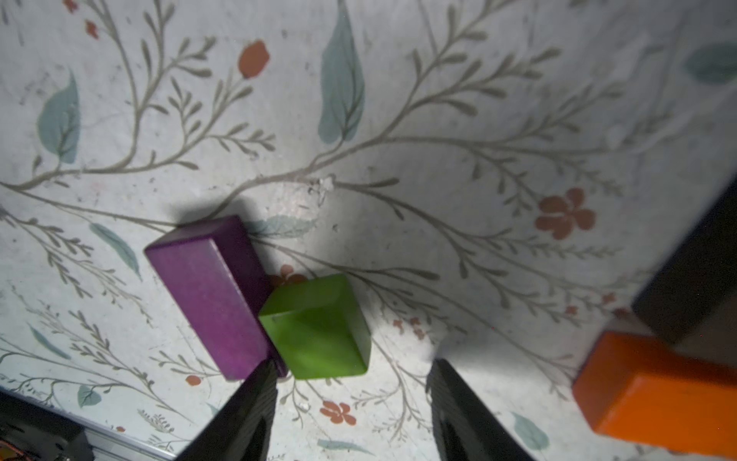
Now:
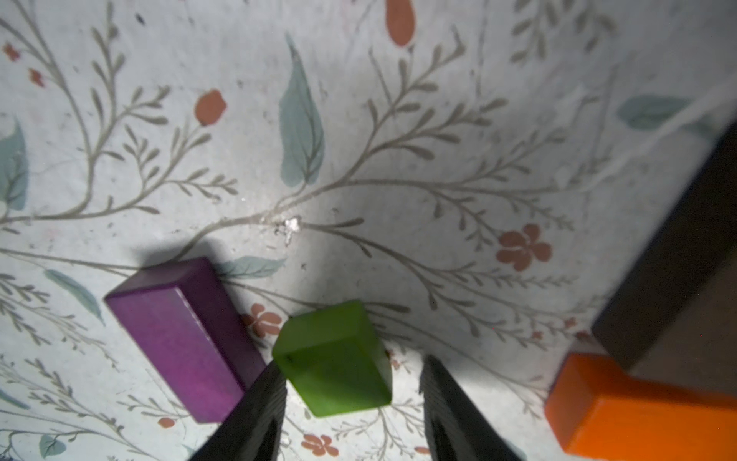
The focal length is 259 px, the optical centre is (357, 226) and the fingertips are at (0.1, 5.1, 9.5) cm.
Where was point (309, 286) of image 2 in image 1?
[339, 248]
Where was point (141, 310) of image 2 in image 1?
[177, 261]
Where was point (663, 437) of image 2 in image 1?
[706, 423]
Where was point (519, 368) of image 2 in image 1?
[549, 346]
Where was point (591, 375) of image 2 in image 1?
[628, 354]
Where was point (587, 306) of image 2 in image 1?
[630, 281]
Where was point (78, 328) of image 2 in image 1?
[117, 283]
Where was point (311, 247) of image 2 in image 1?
[344, 207]
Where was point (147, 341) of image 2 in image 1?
[181, 293]
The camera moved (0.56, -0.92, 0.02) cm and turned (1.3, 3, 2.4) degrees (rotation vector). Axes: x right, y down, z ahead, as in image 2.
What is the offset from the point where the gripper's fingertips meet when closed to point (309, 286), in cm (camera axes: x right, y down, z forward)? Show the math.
Same point in image 1: (339, 248)
Lens distortion: small, but non-square pixels can throw off triangulation
Depth ≈ 8.5 cm
Right of the camera ≈ -1.6 cm
Down from the camera ≈ 1.8 cm
Offset = (right, down, depth) - fingertips = (-1.6, 1.8, 8.5) - (0.1, 5.1, 9.5) = (-1.7, -3.3, -1.0) cm
Between the fingers? no
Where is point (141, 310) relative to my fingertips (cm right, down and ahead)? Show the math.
Same point in image 1: (177, 261)
Lens distortion: small, but non-square pixels can throw off triangulation
Depth ≈ 7.7 cm
Right of the camera ≈ -6.4 cm
Down from the camera ≈ 2.3 cm
Offset = (right, down, depth) - fingertips = (-6.4, 2.3, 7.7) - (0.1, 5.1, 9.5) = (-6.5, -2.8, -1.8) cm
Between the fingers? no
